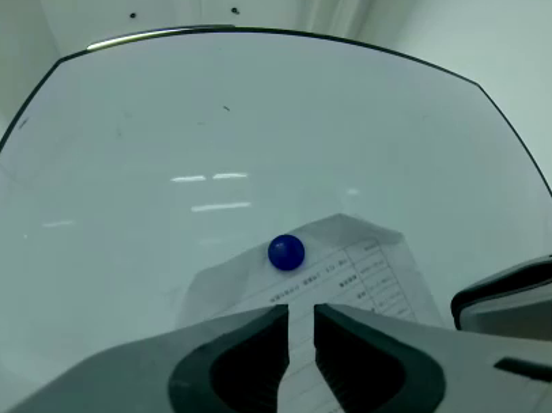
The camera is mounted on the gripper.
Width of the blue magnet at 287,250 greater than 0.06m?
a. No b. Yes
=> a. No
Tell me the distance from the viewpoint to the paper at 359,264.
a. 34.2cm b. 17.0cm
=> b. 17.0cm
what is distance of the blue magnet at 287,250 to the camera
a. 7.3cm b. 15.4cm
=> b. 15.4cm
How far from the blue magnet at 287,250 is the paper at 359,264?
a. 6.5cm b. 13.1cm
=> a. 6.5cm
